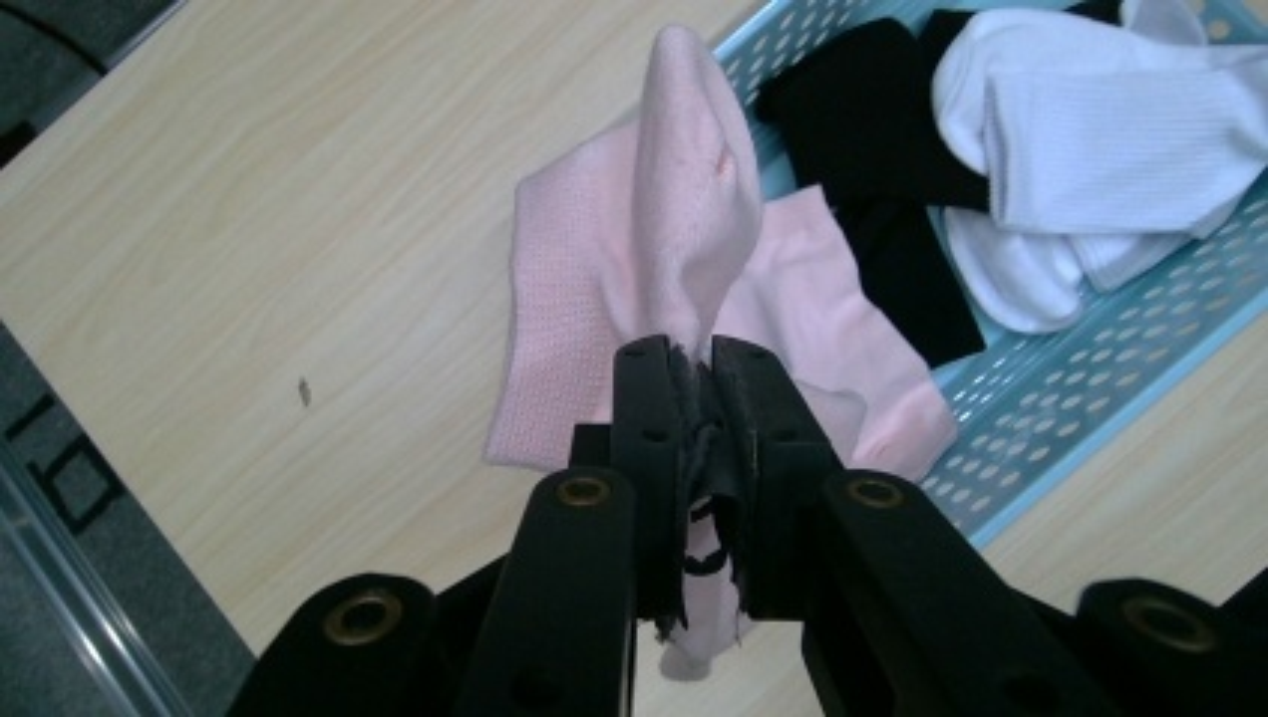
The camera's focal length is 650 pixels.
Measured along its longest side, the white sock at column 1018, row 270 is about 5.9 cm.
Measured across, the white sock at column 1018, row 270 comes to 4.0 cm.
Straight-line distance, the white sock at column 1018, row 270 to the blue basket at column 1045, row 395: 6.0 cm.
